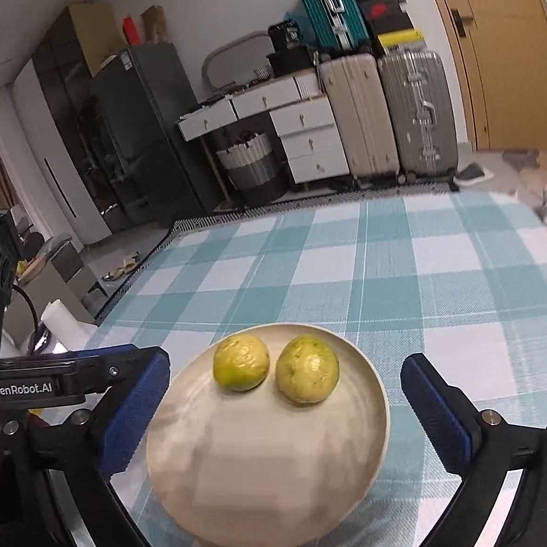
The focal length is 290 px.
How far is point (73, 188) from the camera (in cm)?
227.7
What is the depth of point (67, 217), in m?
2.58
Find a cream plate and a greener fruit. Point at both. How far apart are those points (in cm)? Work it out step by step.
Cream plate: pixel (252, 470), depth ≈ 18.1 cm
Greener fruit: pixel (307, 373), depth ≈ 19.2 cm
Gap in the image plane ≈ 8.8 cm
Depth gap = 19.2 - 18.1 = 1.1 cm
Straight-line distance = sqrt(gap in the image plane^2 + depth gap^2) = sqrt(8.8^2 + 1.1^2) = 8.9 cm
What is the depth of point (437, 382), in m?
0.08
